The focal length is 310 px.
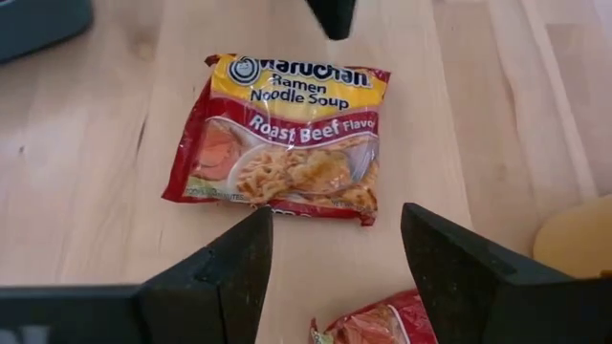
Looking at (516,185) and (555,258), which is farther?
(516,185)

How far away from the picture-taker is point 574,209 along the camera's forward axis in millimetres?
192

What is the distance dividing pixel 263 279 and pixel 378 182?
150mm

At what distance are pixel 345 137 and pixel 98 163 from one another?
0.605 ft

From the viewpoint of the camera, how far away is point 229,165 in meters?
0.20

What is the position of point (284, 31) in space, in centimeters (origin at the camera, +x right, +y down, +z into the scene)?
(-1.9, -12.2, 26.4)

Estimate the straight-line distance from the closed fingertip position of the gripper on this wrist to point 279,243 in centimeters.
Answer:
10.9

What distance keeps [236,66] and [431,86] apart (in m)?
0.15

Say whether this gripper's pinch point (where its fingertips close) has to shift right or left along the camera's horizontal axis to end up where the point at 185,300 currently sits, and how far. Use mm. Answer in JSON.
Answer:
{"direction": "left", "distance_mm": 29}

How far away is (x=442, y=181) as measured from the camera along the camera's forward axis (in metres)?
0.22

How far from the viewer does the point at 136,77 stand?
251 mm

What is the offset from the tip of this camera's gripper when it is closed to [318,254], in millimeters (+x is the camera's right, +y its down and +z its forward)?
(-2, 37, 99)

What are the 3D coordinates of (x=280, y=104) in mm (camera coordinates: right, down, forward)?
(-17, -46, 208)

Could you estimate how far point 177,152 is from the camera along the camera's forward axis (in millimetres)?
210

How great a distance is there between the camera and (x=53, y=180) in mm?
225

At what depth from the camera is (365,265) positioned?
8.09 inches

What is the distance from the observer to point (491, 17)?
26.6cm

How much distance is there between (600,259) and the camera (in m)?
0.15

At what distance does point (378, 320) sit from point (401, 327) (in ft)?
0.04

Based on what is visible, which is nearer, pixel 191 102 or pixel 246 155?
pixel 246 155

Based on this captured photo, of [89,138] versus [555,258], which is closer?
[555,258]

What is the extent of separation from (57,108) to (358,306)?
273 millimetres

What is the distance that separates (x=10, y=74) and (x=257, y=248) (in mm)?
303

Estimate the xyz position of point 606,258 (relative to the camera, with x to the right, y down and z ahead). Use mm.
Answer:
(148, 42, 151)

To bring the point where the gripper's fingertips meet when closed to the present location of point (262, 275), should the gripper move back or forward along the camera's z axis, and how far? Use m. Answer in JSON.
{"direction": "back", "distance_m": 0.020}
